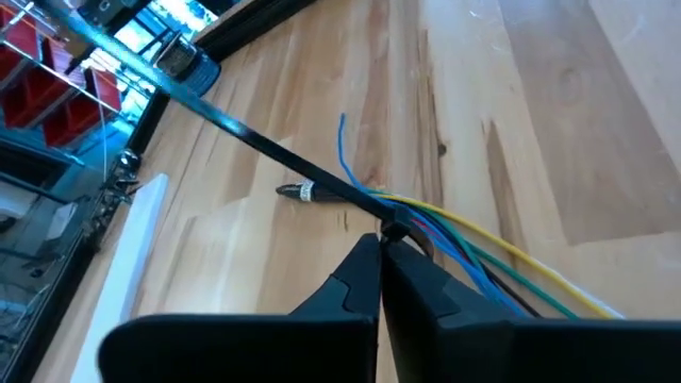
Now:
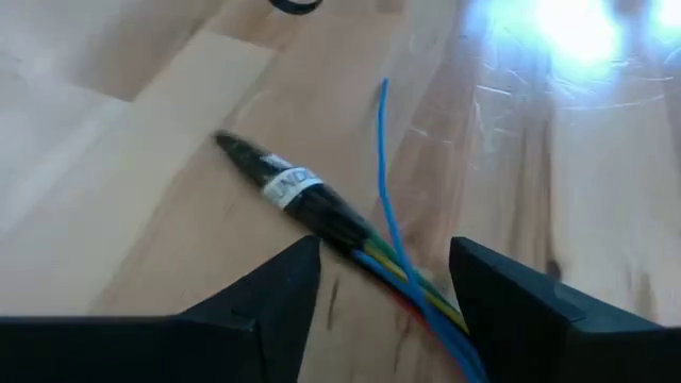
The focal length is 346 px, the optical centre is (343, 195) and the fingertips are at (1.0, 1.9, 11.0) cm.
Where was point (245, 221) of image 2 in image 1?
[303, 216]
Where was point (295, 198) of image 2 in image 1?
[313, 193]
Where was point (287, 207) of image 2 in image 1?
[311, 198]
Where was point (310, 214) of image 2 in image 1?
[321, 195]
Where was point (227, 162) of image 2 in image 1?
[287, 198]
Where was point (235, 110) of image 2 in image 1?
[284, 174]
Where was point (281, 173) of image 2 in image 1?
[301, 187]
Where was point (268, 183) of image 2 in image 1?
[300, 194]
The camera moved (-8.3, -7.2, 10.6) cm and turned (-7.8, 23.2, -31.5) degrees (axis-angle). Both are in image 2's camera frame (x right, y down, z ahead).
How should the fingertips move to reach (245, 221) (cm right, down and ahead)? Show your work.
In image 1: (303, 216)
Lens distortion: small
Corrected for the turn = (303, 216) rotated by (7.8, -23.2, 31.5) degrees = (160, 101)
Shift in y = 101 - 221 = -120 px
Pixels from centre = 101 - 195 = -94 px
Depth = (focal length × move down - pixels from centre × move ahead) / shift = (346 × (-7.2) - (-94) × 10.6) / (-120) = (-2491.2 - (-996.4)) / (-120) = -1494.8 / (-120) = 12.5 cm
Right of the camera = (x - centre x) × depth / focal length = (245 - 343) × 12.5 / 346 = -3.5 cm
Down from the camera = (y - centre y) × depth / focal length = (221 - 195) × 12.5 / 346 = 0.9 cm
From the fingertips = (right, down, depth) - fingertips = (-3.5, 0.9, 12.5) - (1.0, 1.9, 11.0) = (-4.5, -1.0, 1.5) cm
Would closing now pinch that exact spot? no
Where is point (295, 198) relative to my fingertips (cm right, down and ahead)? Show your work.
In image 1: (313, 193)
Lens distortion: small
Corrected for the turn = (313, 193) rotated by (7.8, -23.2, 31.5) degrees = (185, 85)
Shift in y = 85 - 198 = -113 px
Pixels from centre = 85 - 195 = -110 px
Depth = (focal length × move down - pixels from centre × move ahead) / shift = (346 × (-7.2) - (-110) × 10.6) / (-113) = (-2491.2 - (-1166)) / (-113) = -1325.2 / (-113) = 11.7 cm
Right of the camera = (x - centre x) × depth / focal length = (295 - 343) × 11.7 / 346 = -1.6 cm
Down from the camera = (y - centre y) × depth / focal length = (198 - 195) × 11.7 / 346 = 0.1 cm
From the fingertips = (right, down, depth) - fingertips = (-1.6, 0.1, 11.7) - (1.0, 1.9, 11.0) = (-2.6, -1.8, 0.7) cm
Would closing now pinch that exact spot? maybe
